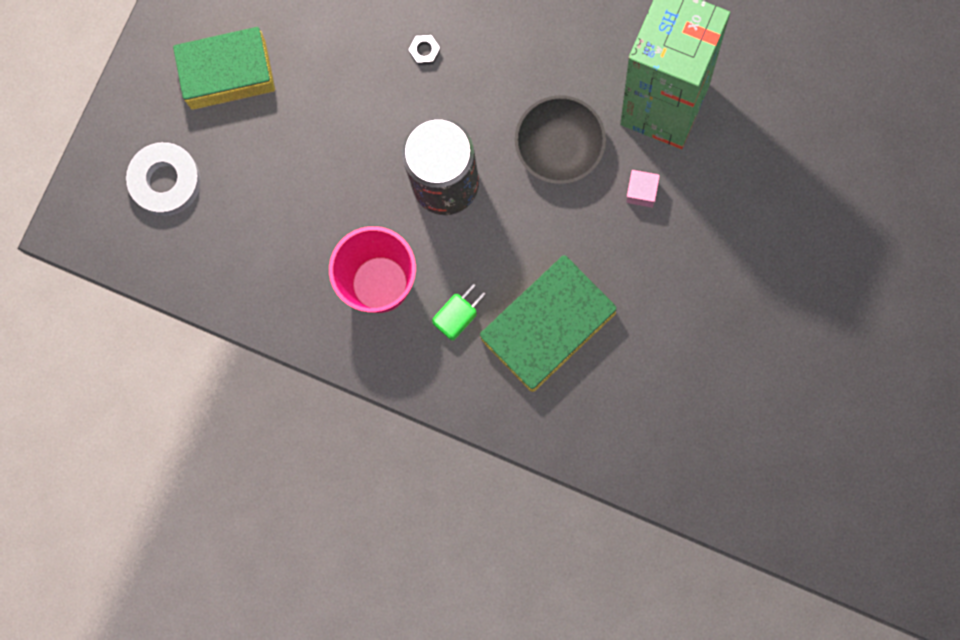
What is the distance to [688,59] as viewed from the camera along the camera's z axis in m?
1.55

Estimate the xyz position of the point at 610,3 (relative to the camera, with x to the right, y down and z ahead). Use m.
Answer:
(0.130, -0.314, 1.785)

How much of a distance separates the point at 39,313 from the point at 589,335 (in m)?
1.13

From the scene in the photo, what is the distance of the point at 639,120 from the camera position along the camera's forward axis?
67.74 inches

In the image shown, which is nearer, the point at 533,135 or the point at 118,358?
the point at 533,135

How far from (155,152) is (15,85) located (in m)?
0.95

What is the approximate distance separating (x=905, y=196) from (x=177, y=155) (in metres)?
0.71

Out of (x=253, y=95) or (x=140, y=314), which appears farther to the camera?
(x=140, y=314)

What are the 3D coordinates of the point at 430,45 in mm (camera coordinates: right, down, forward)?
(-49, -272, 1782)

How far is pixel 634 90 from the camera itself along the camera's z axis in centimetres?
163.7

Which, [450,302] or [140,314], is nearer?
[450,302]

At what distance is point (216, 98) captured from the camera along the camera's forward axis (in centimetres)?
176.5

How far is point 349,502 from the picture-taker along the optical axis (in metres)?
2.50

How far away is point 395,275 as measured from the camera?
1744 mm

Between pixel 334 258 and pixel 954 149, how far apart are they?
0.61m

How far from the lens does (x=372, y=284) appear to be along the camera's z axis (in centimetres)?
174.4

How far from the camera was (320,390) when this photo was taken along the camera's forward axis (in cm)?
253.1
